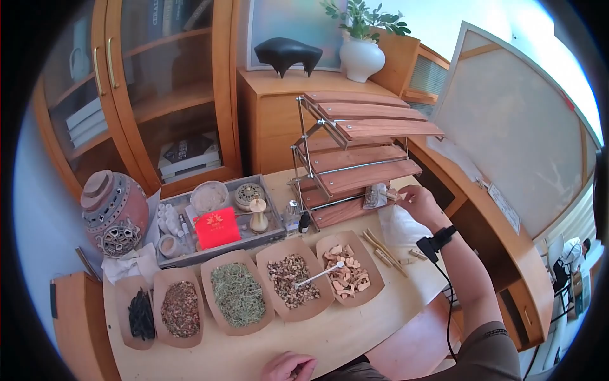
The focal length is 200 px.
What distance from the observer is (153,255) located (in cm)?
31.9

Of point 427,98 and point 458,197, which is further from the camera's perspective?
point 427,98

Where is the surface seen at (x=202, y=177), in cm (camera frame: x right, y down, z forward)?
(-42.8, -7.4, 67.9)

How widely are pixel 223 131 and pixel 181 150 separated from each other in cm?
25.4

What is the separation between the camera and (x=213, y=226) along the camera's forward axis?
380mm

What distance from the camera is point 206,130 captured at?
0.74 meters

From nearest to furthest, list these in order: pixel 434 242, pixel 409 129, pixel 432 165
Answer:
pixel 409 129 → pixel 434 242 → pixel 432 165

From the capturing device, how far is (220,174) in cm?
70.3

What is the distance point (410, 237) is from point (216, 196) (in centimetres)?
51.9

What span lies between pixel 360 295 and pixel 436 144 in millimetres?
809

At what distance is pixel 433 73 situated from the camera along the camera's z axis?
837 millimetres

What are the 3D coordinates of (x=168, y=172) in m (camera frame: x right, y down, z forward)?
(-0.566, -0.093, 0.617)

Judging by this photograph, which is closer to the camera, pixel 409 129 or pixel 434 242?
pixel 409 129

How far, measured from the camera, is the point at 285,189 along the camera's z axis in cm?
54.5

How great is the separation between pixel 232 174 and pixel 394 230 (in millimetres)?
611

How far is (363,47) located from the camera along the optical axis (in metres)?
0.64

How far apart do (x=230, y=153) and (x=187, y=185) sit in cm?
21.8

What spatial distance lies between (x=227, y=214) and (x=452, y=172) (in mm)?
869

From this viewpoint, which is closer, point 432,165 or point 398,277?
point 398,277

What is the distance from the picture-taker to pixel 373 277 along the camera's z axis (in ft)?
1.30

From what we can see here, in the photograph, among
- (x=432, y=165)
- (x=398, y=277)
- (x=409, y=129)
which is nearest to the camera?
(x=409, y=129)

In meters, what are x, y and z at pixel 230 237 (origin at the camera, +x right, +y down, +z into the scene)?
(-0.178, 0.090, 0.398)

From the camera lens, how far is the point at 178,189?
2.074ft
